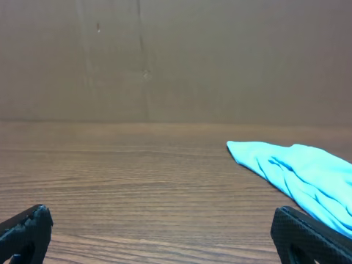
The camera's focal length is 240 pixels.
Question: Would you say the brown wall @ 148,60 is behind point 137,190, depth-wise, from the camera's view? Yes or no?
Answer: yes

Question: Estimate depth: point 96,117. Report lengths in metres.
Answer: around 0.653 m

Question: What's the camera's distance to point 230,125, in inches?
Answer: around 24.6 in

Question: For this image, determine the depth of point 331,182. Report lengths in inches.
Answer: around 15.0 in

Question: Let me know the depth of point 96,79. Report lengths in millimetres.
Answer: around 603 mm

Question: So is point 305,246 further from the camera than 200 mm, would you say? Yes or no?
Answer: no

